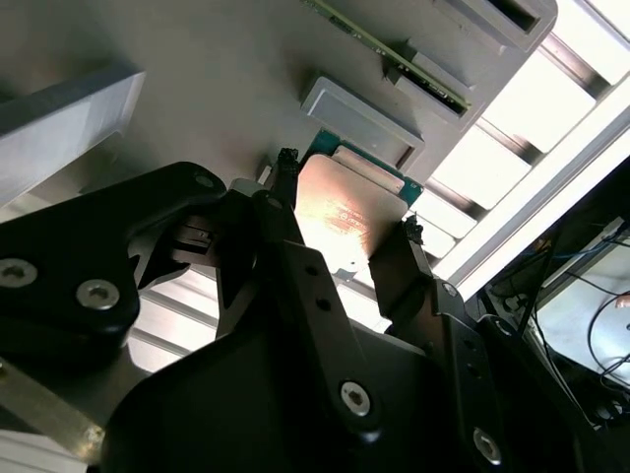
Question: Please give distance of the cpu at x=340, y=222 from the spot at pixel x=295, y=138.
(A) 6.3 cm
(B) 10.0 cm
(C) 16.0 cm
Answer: A

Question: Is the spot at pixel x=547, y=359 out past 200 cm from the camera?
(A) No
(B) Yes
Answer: A

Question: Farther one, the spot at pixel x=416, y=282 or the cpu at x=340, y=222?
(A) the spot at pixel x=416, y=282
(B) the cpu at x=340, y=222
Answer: B

